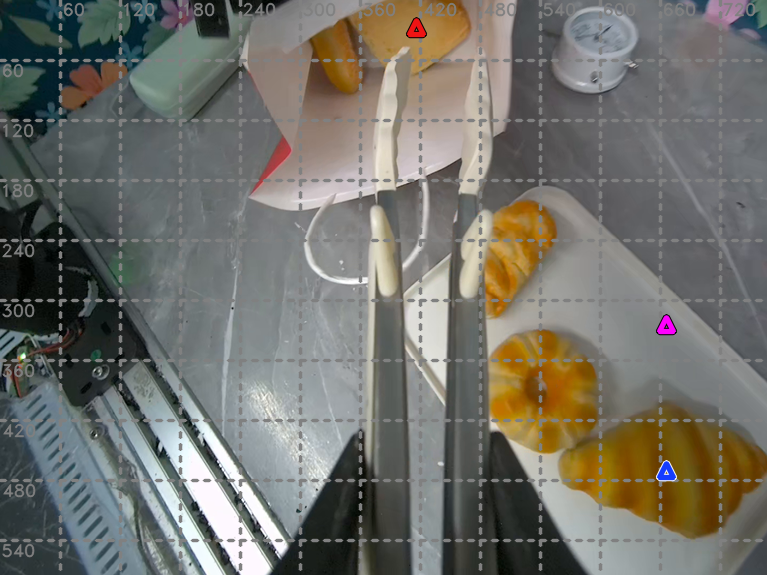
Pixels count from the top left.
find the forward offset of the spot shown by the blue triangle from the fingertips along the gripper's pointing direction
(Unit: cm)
9.6
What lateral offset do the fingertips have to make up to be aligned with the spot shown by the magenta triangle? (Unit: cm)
22.3 to the right
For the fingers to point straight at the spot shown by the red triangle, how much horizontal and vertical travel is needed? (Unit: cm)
0.5 to the left and 10.7 up
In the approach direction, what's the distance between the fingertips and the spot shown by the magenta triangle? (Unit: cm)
20.0
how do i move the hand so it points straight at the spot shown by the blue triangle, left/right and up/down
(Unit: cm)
17.1 to the right and 16.1 down
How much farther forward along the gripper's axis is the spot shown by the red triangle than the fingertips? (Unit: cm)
34.5
